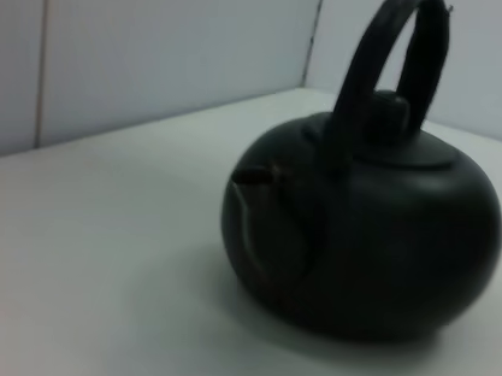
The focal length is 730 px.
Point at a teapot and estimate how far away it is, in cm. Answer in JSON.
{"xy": [364, 242], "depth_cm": 30.5}
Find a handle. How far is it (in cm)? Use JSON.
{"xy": [427, 46], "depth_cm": 35.7}
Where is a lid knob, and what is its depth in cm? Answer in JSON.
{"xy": [390, 109], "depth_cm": 33.0}
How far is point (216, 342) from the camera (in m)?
0.33
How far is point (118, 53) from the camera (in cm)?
55.1
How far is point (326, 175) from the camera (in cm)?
31.0
